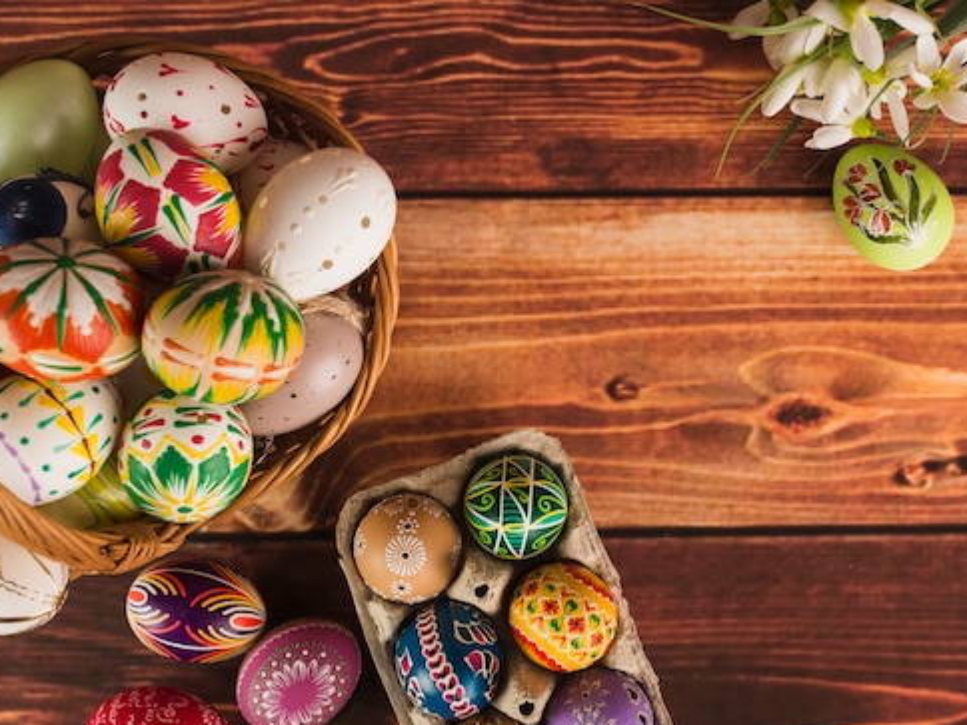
What's the grasp width for the teal patterned egg seen at column 184, row 458? Use a full sentence.
The real width of the teal patterned egg seen at column 184, row 458 is roughly 43 millimetres.

30 millimetres wide hole, the pink floral egg seen at column 166, row 206 pass or not
Nope

